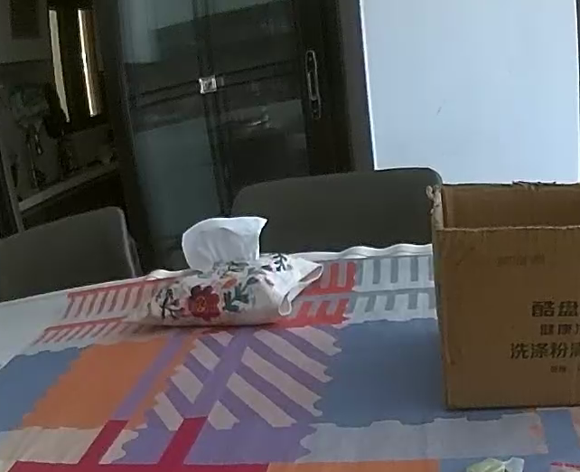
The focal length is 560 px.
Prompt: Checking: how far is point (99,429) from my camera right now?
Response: 49 cm

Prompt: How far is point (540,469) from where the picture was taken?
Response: 32 cm

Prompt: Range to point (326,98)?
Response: 166 cm

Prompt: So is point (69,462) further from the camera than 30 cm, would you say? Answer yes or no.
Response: yes

